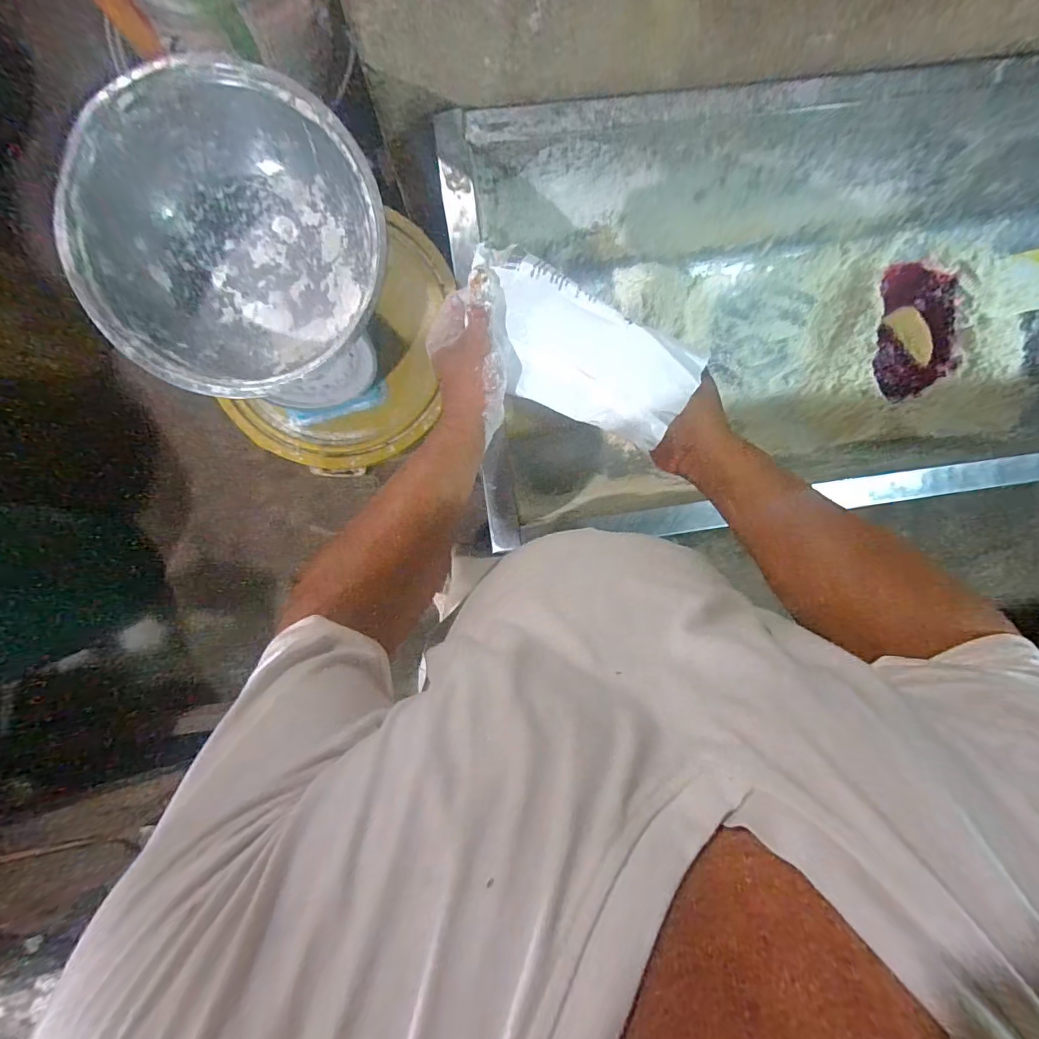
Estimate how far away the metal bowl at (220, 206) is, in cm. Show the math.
Edges: (218, 55), (218, 397)
Actual size: about 36.0 cm
Size in the image = 397 - 55 = 342 px
Focal length: about 470 px
Distance = focal length * actual size / size in the image = 470 * 36.0 / 342 = 49.5 cm
